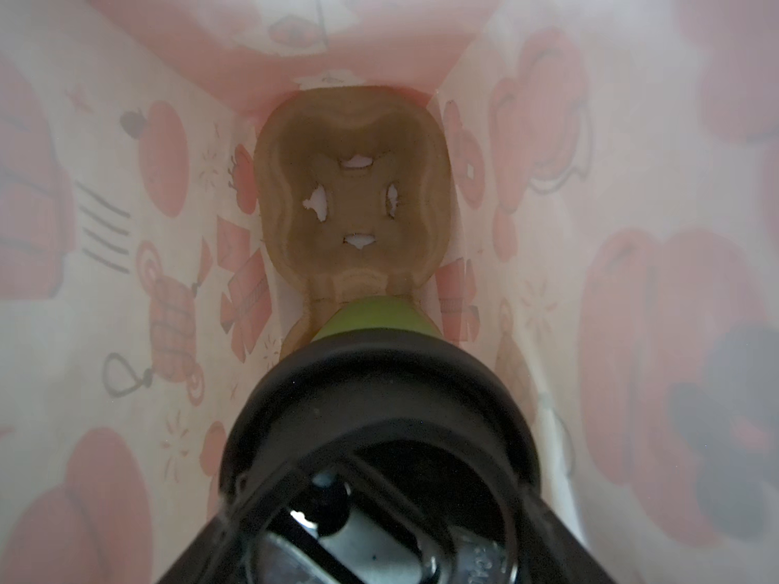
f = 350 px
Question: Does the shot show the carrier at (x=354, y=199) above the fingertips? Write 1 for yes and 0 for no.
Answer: 1.

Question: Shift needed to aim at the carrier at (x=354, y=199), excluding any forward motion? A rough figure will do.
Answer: Adjust 1 centimeter left and 4 centimeters up.

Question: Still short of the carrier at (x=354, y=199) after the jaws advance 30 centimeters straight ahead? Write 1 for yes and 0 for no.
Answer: 0

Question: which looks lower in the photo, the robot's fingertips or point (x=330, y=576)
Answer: Point (x=330, y=576) is lower in the photo.

